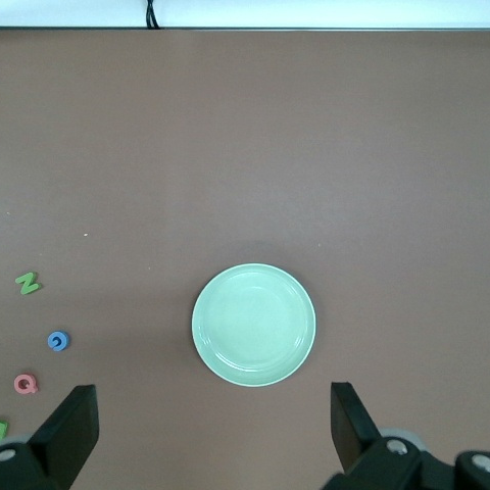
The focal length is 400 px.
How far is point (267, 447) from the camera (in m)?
0.656
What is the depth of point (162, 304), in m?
0.652
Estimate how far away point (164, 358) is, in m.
0.654
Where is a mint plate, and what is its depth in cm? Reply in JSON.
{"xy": [254, 325], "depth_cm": 64.9}
